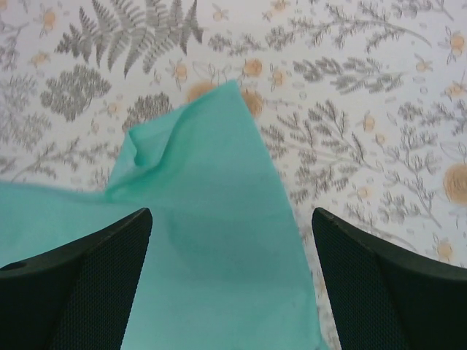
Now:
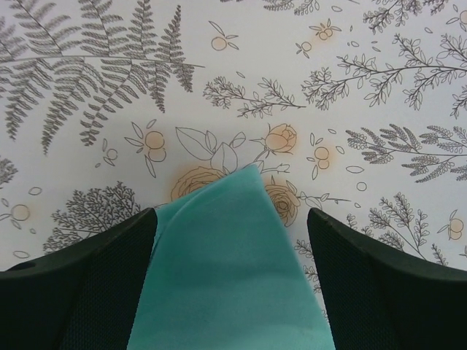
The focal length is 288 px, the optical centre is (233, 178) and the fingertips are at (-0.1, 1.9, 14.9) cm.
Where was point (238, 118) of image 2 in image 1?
[227, 56]
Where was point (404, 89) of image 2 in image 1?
[332, 36]
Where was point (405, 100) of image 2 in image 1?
[332, 43]
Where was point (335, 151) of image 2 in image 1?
[285, 74]
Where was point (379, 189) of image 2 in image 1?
[314, 96]
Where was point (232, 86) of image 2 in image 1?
[224, 38]
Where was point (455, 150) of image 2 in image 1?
[368, 73]
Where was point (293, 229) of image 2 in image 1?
[259, 120]
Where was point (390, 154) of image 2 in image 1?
[321, 75]
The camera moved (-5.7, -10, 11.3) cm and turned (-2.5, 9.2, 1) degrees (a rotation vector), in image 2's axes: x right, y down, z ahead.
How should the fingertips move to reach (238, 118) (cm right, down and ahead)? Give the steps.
In image 1: (227, 56)
Lens distortion: small
Without the rotation = (227, 56) rotated by (2.5, -9.2, -1) degrees = (177, 39)
Disparity in y = 39 - 118 = -79 px
Pixels from centre = 39 - 178 = -139 px
Depth = (focal length · move down - pixels from centre · move ahead) / disparity = (288 · (-10) - (-139) · 11.3) / (-79) = (-2880 - (-1570.7)) / (-79) = -1309.3 / (-79) = 16.6 cm
Right of the camera = (x - centre x) · depth / focal length = (238 - 233) · 16.6 / 288 = 0.3 cm
Down from the camera = (y - centre y) · depth / focal length = (118 - 178) · 16.6 / 288 = -3.5 cm
Offset = (right, down, depth) - fingertips = (0.3, -3.5, 16.6) - (-0.1, 1.9, 14.9) = (0.4, -5.4, 1.7) cm
Would the fingertips close on that exact spot? no
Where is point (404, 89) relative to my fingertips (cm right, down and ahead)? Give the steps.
In image 1: (332, 36)
Lens distortion: small
Without the rotation = (332, 36) rotated by (2.5, -9.2, -1) degrees = (282, 25)
Disparity in x = 282 - 404 = -122 px
Pixels from centre = 282 - 233 = 49 px
Depth = (focal length · move right - pixels from centre · move ahead) / disparity = (288 · (-5.7) - 49 · 11.3) / (-122) = (-1641.6 - 553.7) / (-122) = -2195.3 / (-122) = 18.0 cm
Right of the camera = (x - centre x) · depth / focal length = (404 - 233) · 18.0 / 288 = 10.7 cm
Down from the camera = (y - centre y) · depth / focal length = (89 - 178) · 18.0 / 288 = -5.6 cm
Offset = (right, down, depth) - fingertips = (10.7, -5.6, 18.0) - (-0.1, 1.9, 14.9) = (10.8, -7.5, 3.1) cm
Would the fingertips close on that exact spot? no
